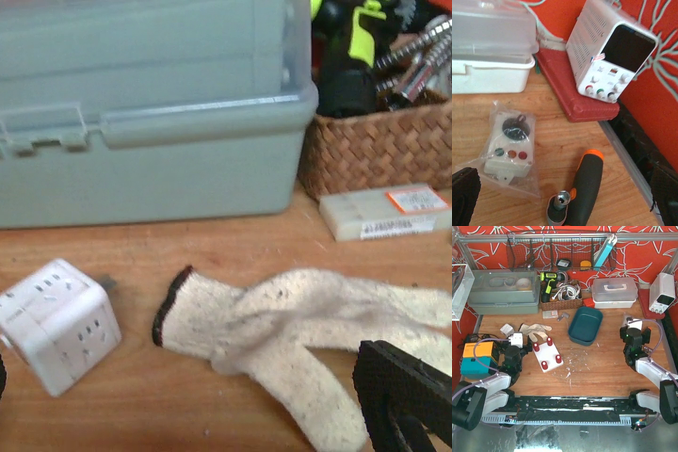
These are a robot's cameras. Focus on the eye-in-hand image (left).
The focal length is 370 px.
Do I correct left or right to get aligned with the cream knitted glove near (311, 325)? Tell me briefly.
I'd say right.
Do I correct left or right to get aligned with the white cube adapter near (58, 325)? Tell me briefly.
I'd say left.
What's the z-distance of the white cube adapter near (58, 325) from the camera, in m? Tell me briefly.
0.210 meters, roughly.
